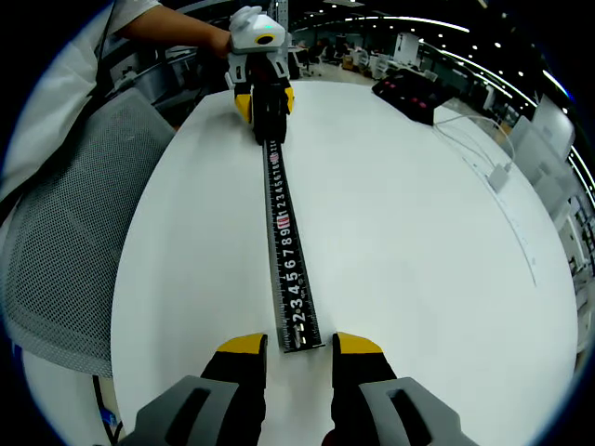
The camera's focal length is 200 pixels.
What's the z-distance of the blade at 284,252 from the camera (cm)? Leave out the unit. 15.7
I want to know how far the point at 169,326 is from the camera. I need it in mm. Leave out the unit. 124
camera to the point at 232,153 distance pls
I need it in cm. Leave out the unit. 23.4
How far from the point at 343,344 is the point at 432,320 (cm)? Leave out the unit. 10.6
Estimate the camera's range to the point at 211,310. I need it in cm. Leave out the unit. 13.5
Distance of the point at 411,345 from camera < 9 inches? yes
